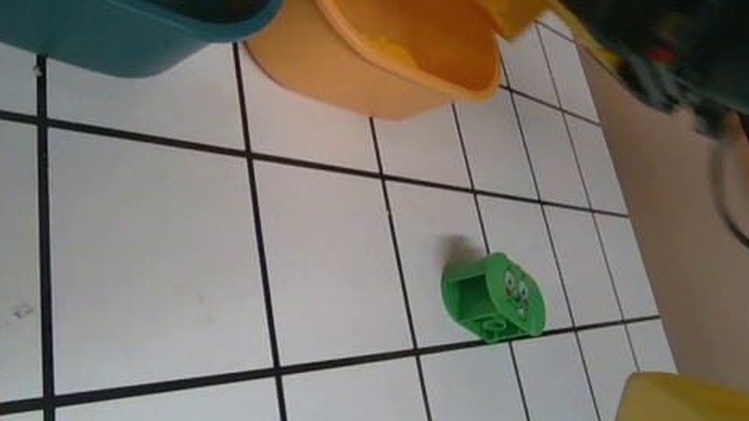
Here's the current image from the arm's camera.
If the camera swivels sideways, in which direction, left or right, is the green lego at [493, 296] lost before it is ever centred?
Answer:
left
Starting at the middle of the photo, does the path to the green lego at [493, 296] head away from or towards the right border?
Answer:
towards
